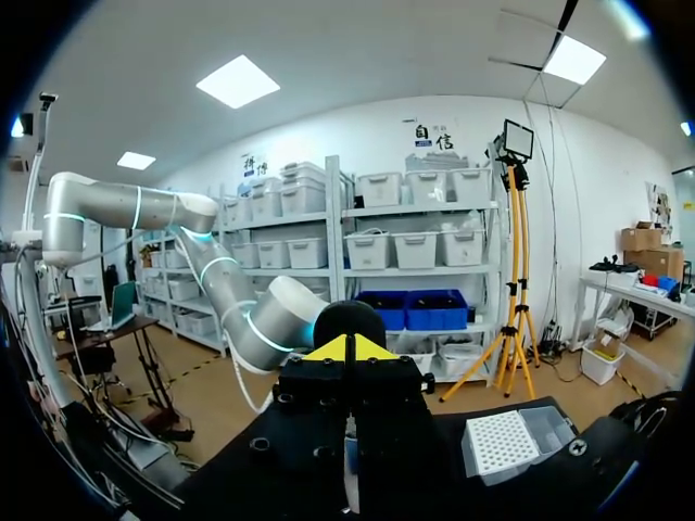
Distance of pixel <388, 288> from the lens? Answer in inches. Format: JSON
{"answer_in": 81.6}
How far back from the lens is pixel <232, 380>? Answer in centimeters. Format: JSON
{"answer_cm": 159.5}
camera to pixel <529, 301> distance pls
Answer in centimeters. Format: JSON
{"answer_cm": 167.7}
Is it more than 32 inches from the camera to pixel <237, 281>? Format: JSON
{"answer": false}
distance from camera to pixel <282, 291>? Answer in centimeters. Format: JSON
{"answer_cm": 33.6}
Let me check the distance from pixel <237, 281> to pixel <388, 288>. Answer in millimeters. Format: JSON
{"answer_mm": 1777}
